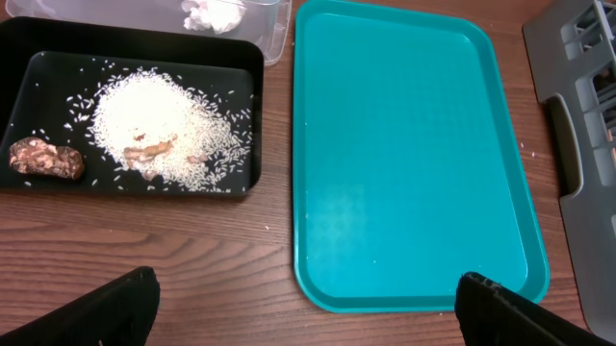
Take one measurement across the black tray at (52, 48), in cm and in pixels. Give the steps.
Physical size ≈ 17.7 cm
Edges: (127, 192), (132, 30)
Size in the image = √((132 - 127)² + (192 - 30)²) = 162 px
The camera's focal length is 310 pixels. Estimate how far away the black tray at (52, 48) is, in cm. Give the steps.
Distance from the camera = focal length × physical size / size in the image = 310 × 17.7 / 162 = 33.9 cm
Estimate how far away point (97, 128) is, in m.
0.335
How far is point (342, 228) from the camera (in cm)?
35.1
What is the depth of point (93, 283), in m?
0.288
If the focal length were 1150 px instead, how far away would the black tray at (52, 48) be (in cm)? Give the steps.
Distance from the camera = focal length × physical size / size in the image = 1150 × 17.7 / 162 = 125.6 cm
